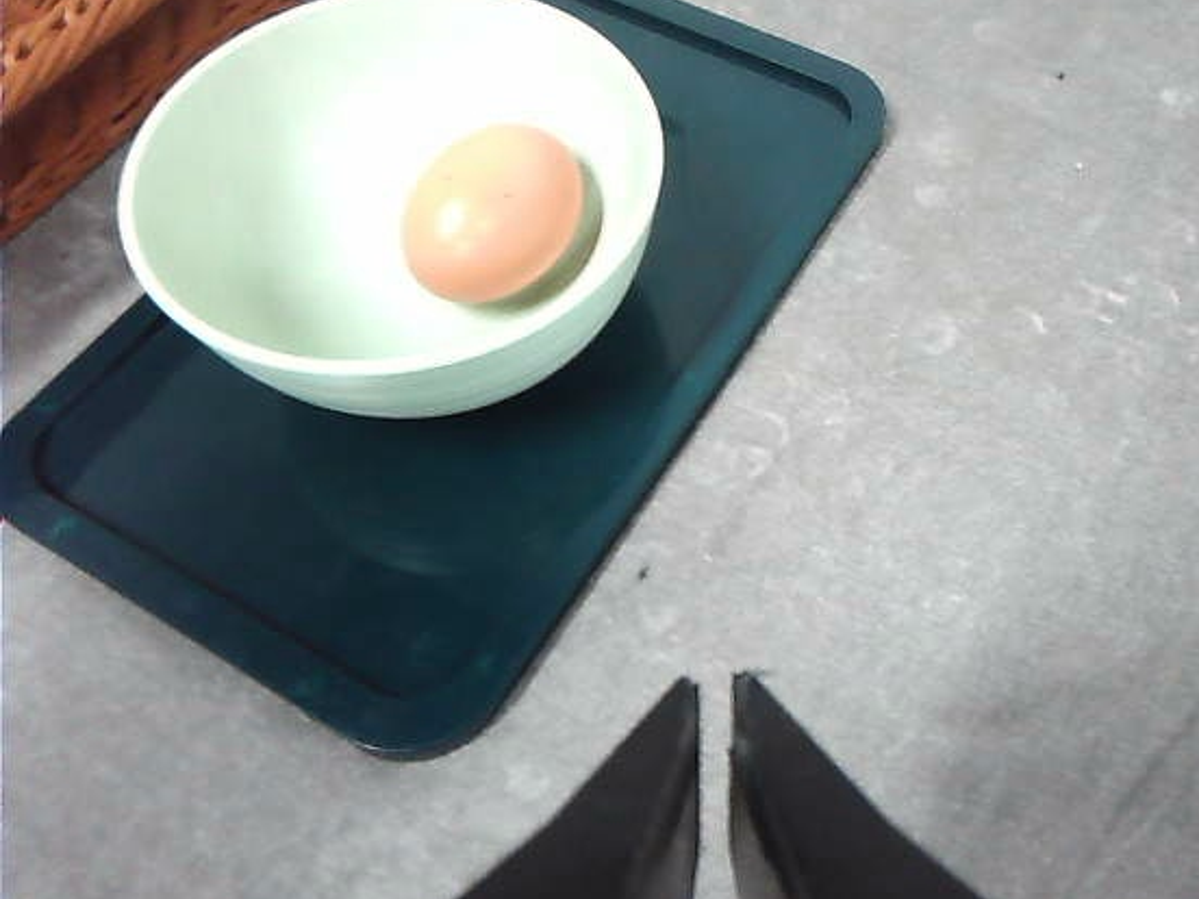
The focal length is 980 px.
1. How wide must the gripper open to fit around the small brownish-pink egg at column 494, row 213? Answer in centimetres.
4.7 centimetres.
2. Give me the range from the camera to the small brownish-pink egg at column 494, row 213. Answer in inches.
10.3 inches.
